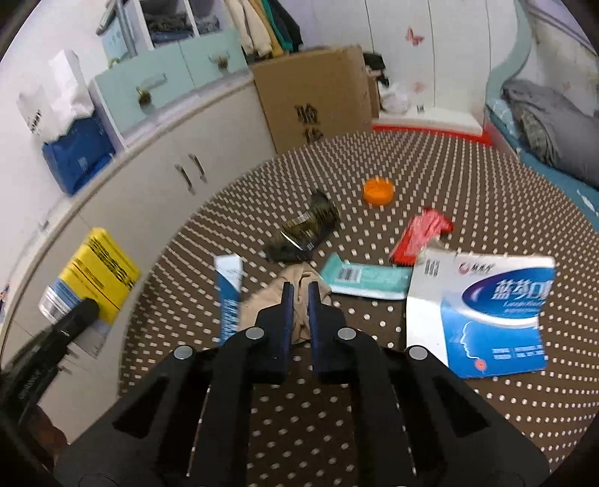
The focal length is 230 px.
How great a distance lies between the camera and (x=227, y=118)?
0.818m

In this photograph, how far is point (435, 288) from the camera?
0.406ft

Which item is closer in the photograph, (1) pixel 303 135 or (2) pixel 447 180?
(2) pixel 447 180

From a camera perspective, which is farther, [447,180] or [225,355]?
[447,180]

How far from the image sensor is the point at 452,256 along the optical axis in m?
0.114

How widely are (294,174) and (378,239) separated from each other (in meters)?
0.149

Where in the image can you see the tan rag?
(262, 304)

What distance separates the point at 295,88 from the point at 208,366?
1.012 m

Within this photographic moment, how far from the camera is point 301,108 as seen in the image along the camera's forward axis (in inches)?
35.74

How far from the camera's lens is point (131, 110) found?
1.741ft

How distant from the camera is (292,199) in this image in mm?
252

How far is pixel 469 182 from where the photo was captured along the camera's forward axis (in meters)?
0.210

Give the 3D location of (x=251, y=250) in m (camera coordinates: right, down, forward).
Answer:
(-0.046, 0.017, 0.213)

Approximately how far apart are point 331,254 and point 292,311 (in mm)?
97

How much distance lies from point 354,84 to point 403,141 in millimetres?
646

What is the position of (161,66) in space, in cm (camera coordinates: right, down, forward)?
(-50.4, -59.5, 55.8)

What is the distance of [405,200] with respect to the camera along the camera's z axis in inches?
8.41

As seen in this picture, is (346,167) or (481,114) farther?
(481,114)
